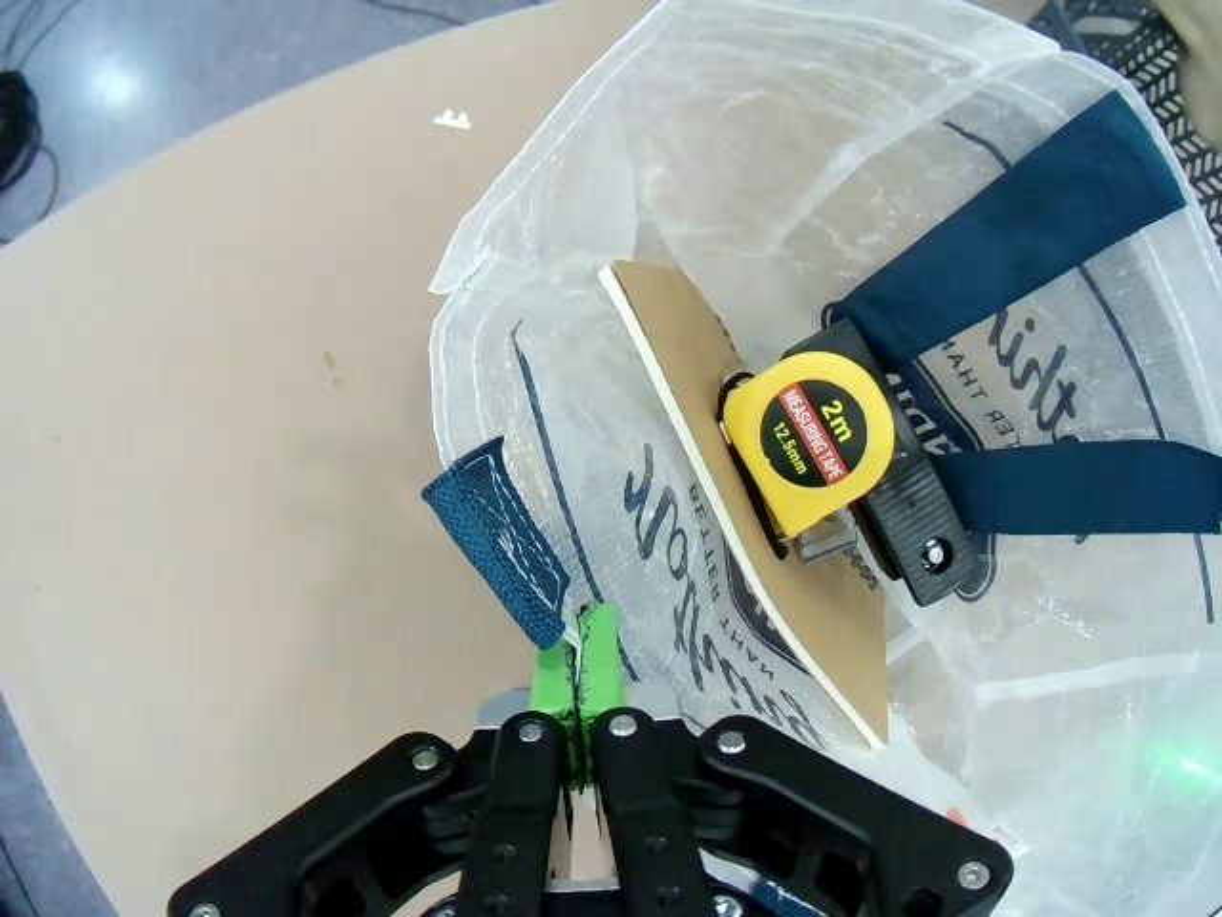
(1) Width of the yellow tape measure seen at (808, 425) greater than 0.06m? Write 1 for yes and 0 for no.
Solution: 0
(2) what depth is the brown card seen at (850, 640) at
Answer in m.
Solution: Approx. 0.225m
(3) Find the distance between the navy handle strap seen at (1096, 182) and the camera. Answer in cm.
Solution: Approx. 12.9cm
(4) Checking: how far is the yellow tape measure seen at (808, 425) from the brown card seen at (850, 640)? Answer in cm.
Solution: Approx. 7.8cm
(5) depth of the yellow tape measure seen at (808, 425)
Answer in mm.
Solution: Approx. 208mm
